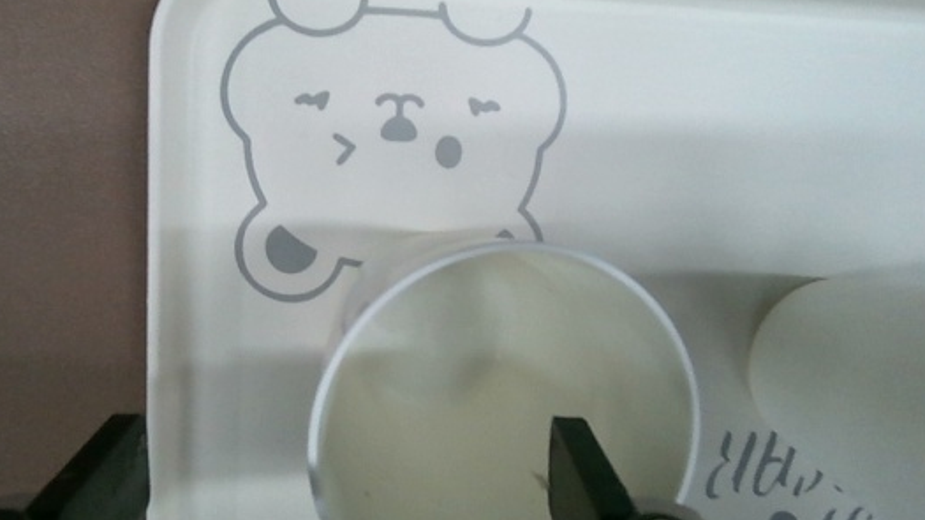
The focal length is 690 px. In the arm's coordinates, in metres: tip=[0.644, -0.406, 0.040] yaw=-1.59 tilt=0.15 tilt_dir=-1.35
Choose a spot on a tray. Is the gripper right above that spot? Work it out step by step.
Tray: pixel (732, 134)
Spot straight below the gripper: (348, 454)
Offset right in the picture ≈ 0.130 m
Offset up in the picture ≈ 0.077 m
Picture right, in the arm's axes = (cos(yaw), sin(yaw)) = (cos(-1.59), sin(-1.59)) = (-0.019, -1.000)
Picture up, in the arm's axes = (-sin(yaw), cos(yaw)) = (1.000, -0.019)
Move = offset right × picture right + offset up × picture up = 0.130 × (-0.019, -1.000) + 0.077 × (1.000, -0.019) = (0.075, -0.131) m
New position = tip + move = (0.644, -0.406) + (0.075, -0.131) = (0.719, -0.537) m
Length of the move = √(0.075² + (-0.131)²) = 0.151 m
Lined up (within 0.02 m)? 0.151 ≥ 0.02, so no
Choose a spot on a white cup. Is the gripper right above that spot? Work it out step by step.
White cup: pixel (469, 342)
Spot straight below the gripper: (348, 454)
Offset right in the picture ≈ 0.040 m
Offset up in the picture ≈ 0.016 m
Picture right, in the arm's axes = (cos(yaw), sin(yaw)) = (cos(-1.59), sin(-1.59)) = (-0.019, -1.000)
Picture up, in the arm's axes = (-sin(yaw), cos(yaw)) = (1.000, -0.019)
Move = offset right × picture right + offset up × picture up = 0.040 × (-0.019, -1.000) + 0.016 × (1.000, -0.019) = (0.015, -0.040) m
New position = tip + move = (0.644, -0.406) + (0.015, -0.040) = (0.659, -0.446) m
Length of the move = √(0.015² + (-0.040)²) = 0.043 m
Lined up (within 0.02 m)? 0.043 ≥ 0.02, so no
